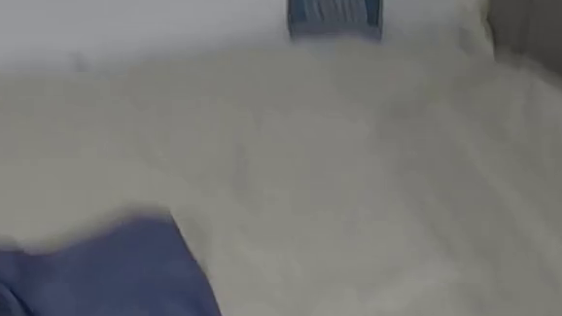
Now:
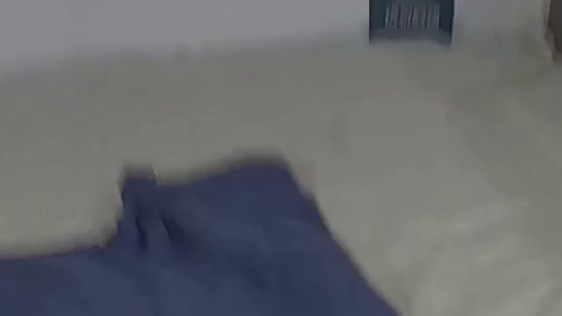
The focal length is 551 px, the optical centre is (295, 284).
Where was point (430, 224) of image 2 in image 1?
[350, 301]
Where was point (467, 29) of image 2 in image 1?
[397, 21]
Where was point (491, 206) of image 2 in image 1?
[425, 269]
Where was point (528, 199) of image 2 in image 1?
[470, 255]
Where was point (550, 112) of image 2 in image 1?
[494, 126]
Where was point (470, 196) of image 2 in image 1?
[399, 256]
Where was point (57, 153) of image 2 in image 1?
out of view
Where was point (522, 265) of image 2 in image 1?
out of view
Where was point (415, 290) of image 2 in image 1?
out of view
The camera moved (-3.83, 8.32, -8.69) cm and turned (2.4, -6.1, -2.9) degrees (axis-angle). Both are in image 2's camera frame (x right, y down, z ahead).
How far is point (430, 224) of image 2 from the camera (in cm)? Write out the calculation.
In image 1: (350, 301)
Lens distortion: small
Corrected for the turn = (350, 301) rotated by (-2.4, 6.1, 2.9) degrees = (409, 329)
Parallax in y = 329 - 224 = 105 px
Pixels from centre = 329 - 284 = 45 px
Depth = (focal length * move down - pixels from centre * move ahead) / parallax = (551 * 8.32 - 45 * (-8.69)) / 105 = (4584.32 - (-391.05)) / 105 = 4975.37 / 105 = 47.4 cm
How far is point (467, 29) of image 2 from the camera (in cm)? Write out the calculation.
In image 1: (397, 21)
Lens distortion: too large to triangulate
Depth by eye: about 103.6 cm
